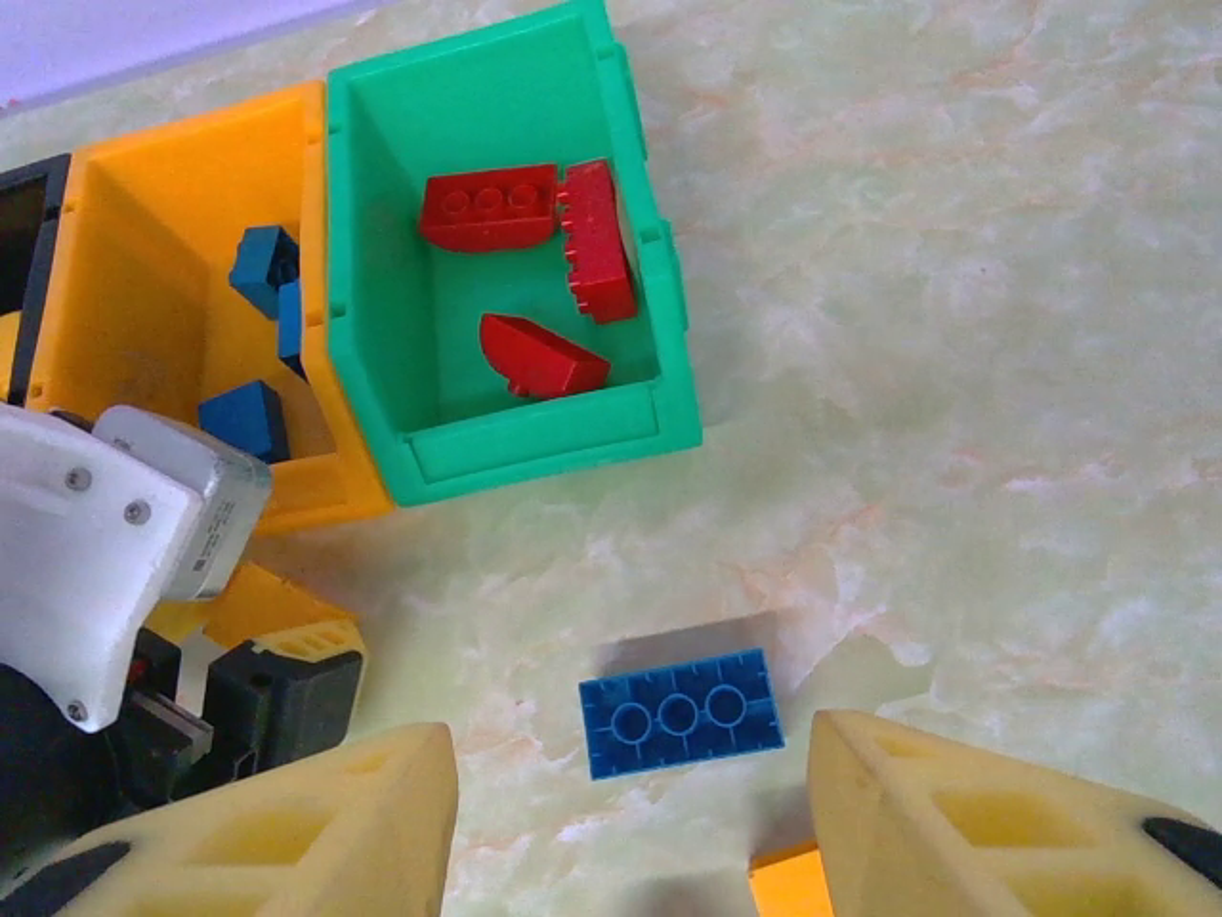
If the blue brick at (270, 258) were turned to face toward the blue lego at (711, 707), which way would it face in the image, left or right?
Right.
Which way should a virtual pan shift the view, left or right, so that the blue brick at (270, 258) drifts toward the centre?
Left.
Could the gripper sweep through the whole left half of the photo and hit the orange container at (146, 325)?
Yes.
